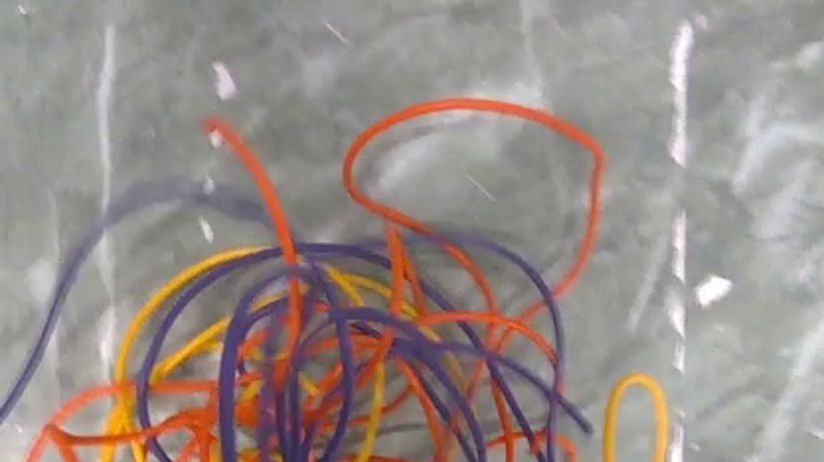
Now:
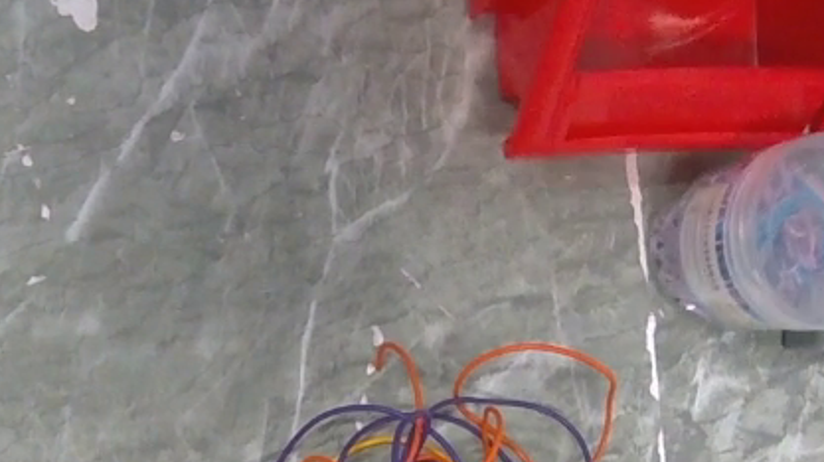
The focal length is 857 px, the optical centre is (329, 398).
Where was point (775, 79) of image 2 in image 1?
out of view
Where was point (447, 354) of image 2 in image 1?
[342, 106]
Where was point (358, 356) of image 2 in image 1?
[194, 117]
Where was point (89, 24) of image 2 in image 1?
out of view
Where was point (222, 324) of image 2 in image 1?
out of view
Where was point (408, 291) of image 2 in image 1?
out of view
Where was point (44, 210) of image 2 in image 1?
out of view
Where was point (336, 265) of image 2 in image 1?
out of view
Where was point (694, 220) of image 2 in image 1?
out of view
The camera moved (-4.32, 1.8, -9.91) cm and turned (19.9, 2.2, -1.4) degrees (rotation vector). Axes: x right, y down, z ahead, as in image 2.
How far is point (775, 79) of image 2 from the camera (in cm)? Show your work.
In image 1: out of view, so can't triangulate
Depth by eye ~ 25.8 cm
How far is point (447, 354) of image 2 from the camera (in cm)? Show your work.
In image 1: (342, 106)
Lens distortion: small
With the camera's turn undone = (342, 106) rotated by (-19.9, -2.2, 1.4) degrees = (312, 414)
Parallax in x = 312 - 447 = -135 px
Pixels from centre = 312 - 329 = -17 px
Depth = (focal length * move right - pixels from centre * move ahead) / parallax = (857 * (-4.32) - (-17) * (-9.91)) / (-135) = (-3702.24 - 168.47) / (-135) = -3870.71 / (-135) = 28.7 cm
